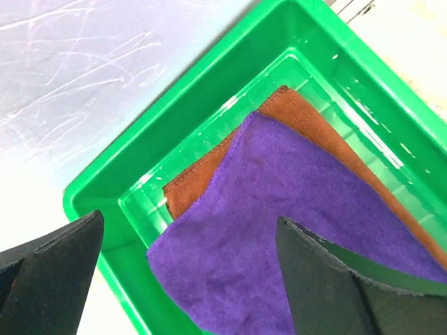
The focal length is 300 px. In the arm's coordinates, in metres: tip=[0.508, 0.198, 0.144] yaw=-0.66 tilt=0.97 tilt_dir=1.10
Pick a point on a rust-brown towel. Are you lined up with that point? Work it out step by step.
Rust-brown towel: pixel (190, 184)
Spot straight below the gripper: (224, 215)
Error right in the image ≈ -0.032 m
Error up in the image ≈ 0.026 m
Image right, in the arm's axes = (cos(yaw), sin(yaw)) = (cos(-0.66), sin(-0.66)) = (0.790, -0.613)
Image up, in the arm's axes = (-sin(yaw), cos(yaw)) = (0.613, 0.790)
Move = error right × image right + error up × image up = -0.032 × (0.790, -0.613) + 0.026 × (0.613, 0.790) = (-0.009, 0.040) m
Target = tip + move = (0.508, 0.198) + (-0.009, 0.040) = (0.499, 0.238) m
Distance to move = √((-0.009)² + 0.040²) = 0.041 m
Lined up (within 0.02 m)? 0.041 ≥ 0.02, so no
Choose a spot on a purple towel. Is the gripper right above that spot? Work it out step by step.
Purple towel: pixel (286, 207)
Spot straight below the gripper: (224, 215)
Error right in the image ≈ 0.047 m
Error up in the image ≈ 0.008 m
Image right, in the arm's axes = (cos(yaw), sin(yaw)) = (cos(-0.66), sin(-0.66)) = (0.790, -0.613)
Image up, in the arm's axes = (-sin(yaw), cos(yaw)) = (0.613, 0.790)
Move = error right × image right + error up × image up = 0.047 × (0.790, -0.613) + 0.008 × (0.613, 0.790) = (0.042, -0.022) m
Target = tip + move = (0.508, 0.198) + (0.042, -0.022) = (0.550, 0.176) m
Distance to move = √(0.042² + (-0.022)²) = 0.047 m
Lined up (within 0.02 m)? 0.047 ≥ 0.02, so no
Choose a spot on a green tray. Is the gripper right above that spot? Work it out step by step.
Green tray: pixel (108, 184)
Spot straight below the gripper: (224, 215)
Error right in the image ≈ -0.105 m
Error up in the image ≈ 0.026 m
Image right, in the arm's axes = (cos(yaw), sin(yaw)) = (cos(-0.66), sin(-0.66)) = (0.790, -0.613)
Image up, in the arm's axes = (-sin(yaw), cos(yaw)) = (0.613, 0.790)
Move = error right × image right + error up × image up = -0.105 × (0.790, -0.613) + 0.026 × (0.613, 0.790) = (-0.067, 0.085) m
Target = tip + move = (0.508, 0.198) + (-0.067, 0.085) = (0.441, 0.283) m
Distance to move = √((-0.067)² + 0.085²) = 0.108 m
Lined up (within 0.02 m)? 0.108 ≥ 0.02, so no
